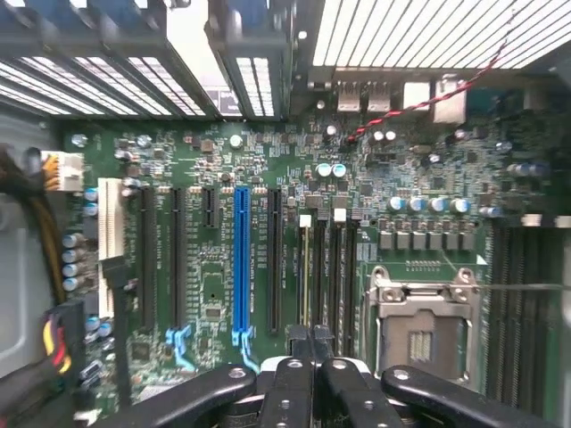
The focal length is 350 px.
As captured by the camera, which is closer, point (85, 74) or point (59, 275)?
point (85, 74)

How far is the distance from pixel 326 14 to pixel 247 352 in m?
0.187

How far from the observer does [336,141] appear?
0.223 meters

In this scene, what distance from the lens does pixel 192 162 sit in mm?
225

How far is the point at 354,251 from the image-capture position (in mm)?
222

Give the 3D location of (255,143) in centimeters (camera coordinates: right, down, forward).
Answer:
(-1.8, -4.8, 22.4)

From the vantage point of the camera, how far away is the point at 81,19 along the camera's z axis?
0.111 metres

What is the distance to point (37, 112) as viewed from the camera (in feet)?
0.667

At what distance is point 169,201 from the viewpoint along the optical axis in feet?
0.740

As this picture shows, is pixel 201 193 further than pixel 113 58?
Yes

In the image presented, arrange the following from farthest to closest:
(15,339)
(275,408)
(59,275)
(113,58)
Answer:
(59,275), (15,339), (113,58), (275,408)

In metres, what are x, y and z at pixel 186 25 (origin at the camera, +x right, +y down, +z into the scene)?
(-0.032, -0.064, 0.115)

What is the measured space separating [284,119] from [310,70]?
38 millimetres

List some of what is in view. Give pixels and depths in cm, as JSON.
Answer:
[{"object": "thin ram stick", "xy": [305, 267], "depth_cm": 22.5}, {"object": "bare processor socket", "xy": [419, 326], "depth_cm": 22.5}]

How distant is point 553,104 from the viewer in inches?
8.66

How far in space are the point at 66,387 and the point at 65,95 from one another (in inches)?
6.56

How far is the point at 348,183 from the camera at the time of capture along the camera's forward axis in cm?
22.4

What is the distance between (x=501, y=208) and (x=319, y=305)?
0.133m
